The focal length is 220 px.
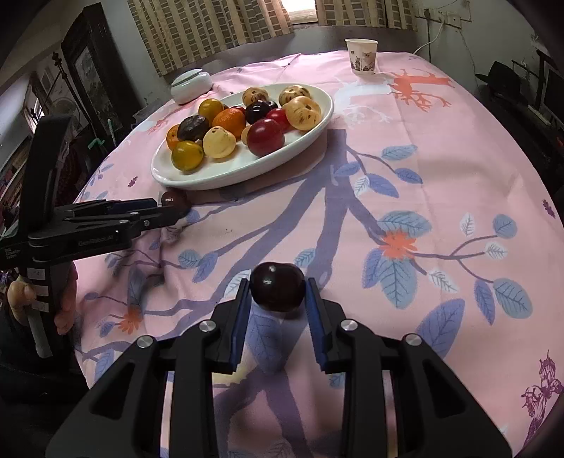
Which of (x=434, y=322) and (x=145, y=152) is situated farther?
(x=145, y=152)

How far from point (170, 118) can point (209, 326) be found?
580mm

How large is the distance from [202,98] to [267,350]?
0.626 metres

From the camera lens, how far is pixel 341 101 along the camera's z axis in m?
0.285

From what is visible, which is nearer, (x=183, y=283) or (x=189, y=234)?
(x=183, y=283)

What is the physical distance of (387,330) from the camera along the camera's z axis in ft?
0.342

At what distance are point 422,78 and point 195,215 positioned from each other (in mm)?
473

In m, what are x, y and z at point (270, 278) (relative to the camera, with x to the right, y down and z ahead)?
(-0.004, 0.025, 0.110)

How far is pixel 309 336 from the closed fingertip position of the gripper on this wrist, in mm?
34

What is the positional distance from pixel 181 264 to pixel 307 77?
0.461 meters

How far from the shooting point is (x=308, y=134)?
0.602ft

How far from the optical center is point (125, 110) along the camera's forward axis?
120.3 cm

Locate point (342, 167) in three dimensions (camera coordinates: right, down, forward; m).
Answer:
(0.061, -0.060, 0.195)

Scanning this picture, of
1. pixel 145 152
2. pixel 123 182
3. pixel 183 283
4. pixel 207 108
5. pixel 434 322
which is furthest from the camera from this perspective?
pixel 145 152

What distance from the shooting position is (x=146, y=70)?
1035 mm

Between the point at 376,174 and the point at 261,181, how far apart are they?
11.1cm

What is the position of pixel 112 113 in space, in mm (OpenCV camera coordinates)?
(-1310, -922, 1134)

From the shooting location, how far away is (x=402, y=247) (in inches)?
5.20

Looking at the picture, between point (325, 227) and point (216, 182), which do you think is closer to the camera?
point (325, 227)

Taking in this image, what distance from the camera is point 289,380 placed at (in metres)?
0.103

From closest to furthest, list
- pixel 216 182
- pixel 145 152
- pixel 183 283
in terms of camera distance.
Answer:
pixel 183 283 < pixel 216 182 < pixel 145 152

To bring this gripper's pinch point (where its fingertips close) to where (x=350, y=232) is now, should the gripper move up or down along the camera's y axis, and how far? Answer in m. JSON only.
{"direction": "up", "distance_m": 0.035}

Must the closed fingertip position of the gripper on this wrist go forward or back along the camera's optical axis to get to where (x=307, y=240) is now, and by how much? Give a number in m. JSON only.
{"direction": "forward", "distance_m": 0.031}

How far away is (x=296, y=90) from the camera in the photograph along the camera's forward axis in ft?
0.839

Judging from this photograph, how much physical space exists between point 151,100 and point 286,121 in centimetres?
170.7

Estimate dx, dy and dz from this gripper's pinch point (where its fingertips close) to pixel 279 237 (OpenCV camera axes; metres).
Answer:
(-0.001, -0.031, 0.039)

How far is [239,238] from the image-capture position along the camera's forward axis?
0.177 meters
